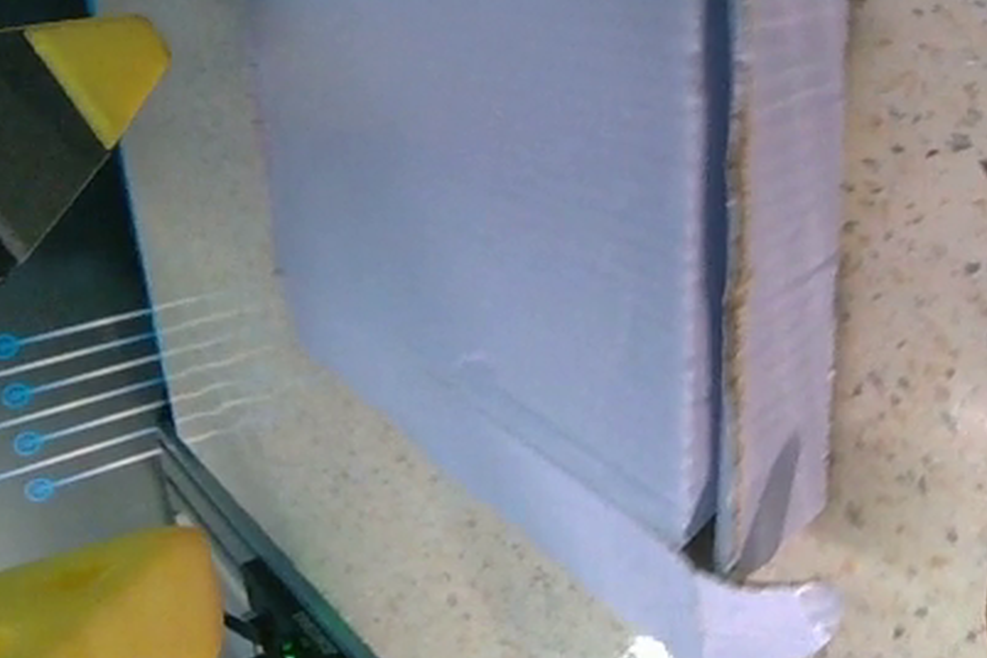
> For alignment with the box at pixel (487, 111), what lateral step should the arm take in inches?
Left: 0.9in.
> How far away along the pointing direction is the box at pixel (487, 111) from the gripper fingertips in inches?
4.5in.
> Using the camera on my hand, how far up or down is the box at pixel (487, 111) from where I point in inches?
Up: 0.2in.
